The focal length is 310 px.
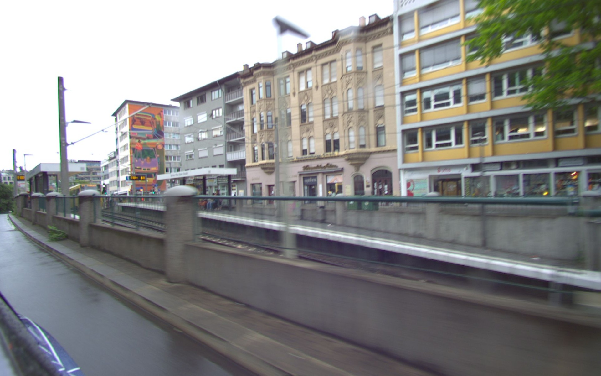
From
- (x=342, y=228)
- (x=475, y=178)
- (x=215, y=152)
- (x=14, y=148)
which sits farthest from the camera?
(x=215, y=152)

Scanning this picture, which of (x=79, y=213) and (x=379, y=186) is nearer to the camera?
(x=79, y=213)

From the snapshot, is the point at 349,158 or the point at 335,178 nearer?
the point at 349,158

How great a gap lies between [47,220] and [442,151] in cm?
2629

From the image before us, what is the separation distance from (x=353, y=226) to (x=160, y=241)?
1042 centimetres

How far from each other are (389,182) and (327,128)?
8818 millimetres

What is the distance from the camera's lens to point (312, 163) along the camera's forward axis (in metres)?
34.7

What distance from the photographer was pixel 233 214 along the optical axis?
12.8 ft

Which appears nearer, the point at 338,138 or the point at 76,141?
the point at 76,141

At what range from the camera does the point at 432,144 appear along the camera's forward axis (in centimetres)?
3299

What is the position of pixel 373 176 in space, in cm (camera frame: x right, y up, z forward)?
(770, 99, 3090)

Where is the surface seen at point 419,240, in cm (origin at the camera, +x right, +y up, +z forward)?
(496, -210, 1255)

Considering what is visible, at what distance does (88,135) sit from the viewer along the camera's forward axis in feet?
40.4

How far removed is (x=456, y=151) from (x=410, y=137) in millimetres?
5178

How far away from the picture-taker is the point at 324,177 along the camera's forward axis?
112ft

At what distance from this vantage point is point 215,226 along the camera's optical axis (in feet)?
69.6

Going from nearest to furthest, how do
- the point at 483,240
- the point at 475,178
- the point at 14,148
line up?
the point at 483,240, the point at 475,178, the point at 14,148

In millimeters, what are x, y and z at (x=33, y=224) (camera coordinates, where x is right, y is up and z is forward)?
(-12173, -1677, 14467)

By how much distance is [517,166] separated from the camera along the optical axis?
2314 centimetres

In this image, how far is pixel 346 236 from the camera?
1294 cm

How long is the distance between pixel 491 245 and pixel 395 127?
19.1 metres

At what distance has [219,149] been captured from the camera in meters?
45.6

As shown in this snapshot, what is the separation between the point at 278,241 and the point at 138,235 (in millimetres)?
8527
